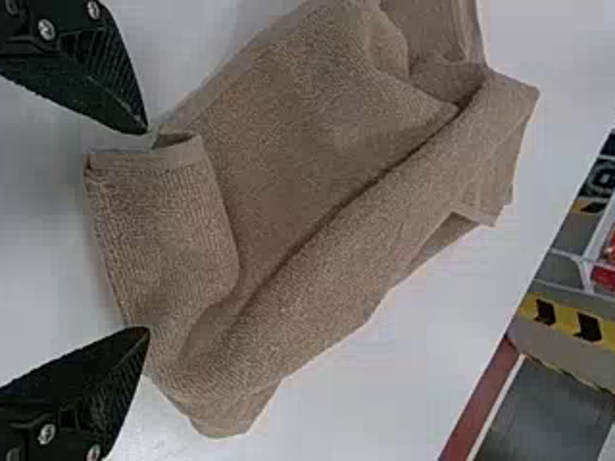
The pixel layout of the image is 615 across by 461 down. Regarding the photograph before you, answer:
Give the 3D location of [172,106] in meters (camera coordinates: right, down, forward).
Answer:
(-0.074, -0.067, 0.226)

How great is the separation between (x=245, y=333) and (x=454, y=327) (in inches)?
12.35

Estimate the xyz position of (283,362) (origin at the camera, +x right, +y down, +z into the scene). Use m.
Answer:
(-0.013, 0.070, 0.223)

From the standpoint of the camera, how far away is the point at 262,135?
9.73 inches

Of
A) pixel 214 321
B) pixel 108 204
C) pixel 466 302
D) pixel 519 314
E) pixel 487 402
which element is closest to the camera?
pixel 108 204

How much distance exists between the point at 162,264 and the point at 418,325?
29.1cm

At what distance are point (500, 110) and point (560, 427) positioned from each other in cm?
448.9

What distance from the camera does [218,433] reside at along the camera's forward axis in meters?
0.24

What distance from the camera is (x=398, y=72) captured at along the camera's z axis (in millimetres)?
270

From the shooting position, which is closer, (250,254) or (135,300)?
(135,300)

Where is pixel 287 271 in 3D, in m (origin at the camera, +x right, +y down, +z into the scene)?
(-0.011, 0.022, 0.226)

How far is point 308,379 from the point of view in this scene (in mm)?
333

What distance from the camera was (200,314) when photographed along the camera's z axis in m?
0.22

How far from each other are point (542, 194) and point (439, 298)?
221 mm

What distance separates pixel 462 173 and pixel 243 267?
0.15 meters

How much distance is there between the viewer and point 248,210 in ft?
0.82

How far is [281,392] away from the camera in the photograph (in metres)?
0.32

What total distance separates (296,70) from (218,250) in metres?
0.11

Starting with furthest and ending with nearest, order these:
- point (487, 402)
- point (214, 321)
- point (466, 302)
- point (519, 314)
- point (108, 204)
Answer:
point (487, 402), point (519, 314), point (466, 302), point (214, 321), point (108, 204)

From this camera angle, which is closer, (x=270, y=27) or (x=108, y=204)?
(x=108, y=204)

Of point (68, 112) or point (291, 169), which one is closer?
point (68, 112)

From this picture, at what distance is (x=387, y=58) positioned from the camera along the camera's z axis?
0.26 m

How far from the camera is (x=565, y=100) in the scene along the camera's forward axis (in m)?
0.51
